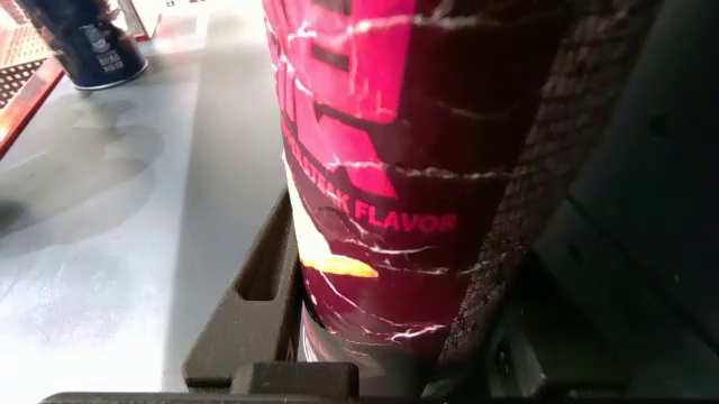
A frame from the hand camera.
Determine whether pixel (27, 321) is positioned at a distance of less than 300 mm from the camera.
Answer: yes
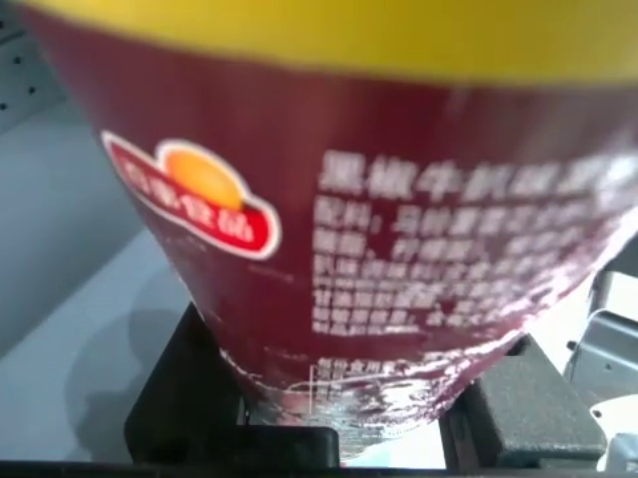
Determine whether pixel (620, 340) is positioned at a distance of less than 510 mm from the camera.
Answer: yes
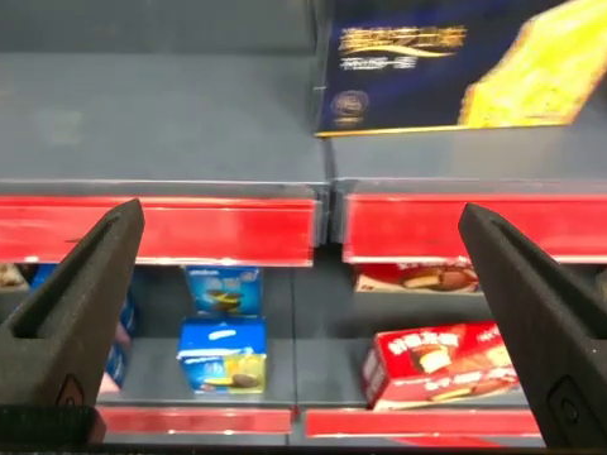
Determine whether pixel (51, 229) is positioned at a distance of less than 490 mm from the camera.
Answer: yes
